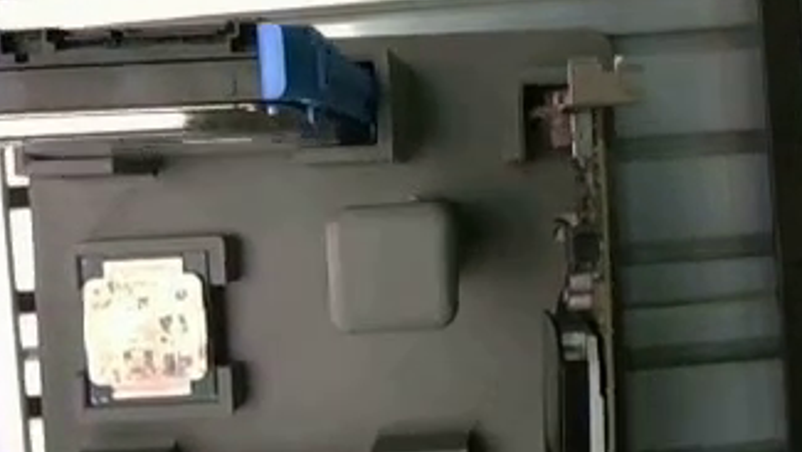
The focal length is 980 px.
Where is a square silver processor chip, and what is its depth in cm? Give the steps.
Location: (146, 312)
Opposite edges: (142, 261), (149, 399)
Apparent span = sqrt((149 - 142)^2 + (399 - 261)^2) = 138 px
Real span: about 5.0 cm
Distance from the camera = focal length * real span / apparent span = 980 * 5.0 / 138 = 35.5 cm
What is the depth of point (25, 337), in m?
0.37
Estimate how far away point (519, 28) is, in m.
0.37
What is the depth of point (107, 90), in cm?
21.2
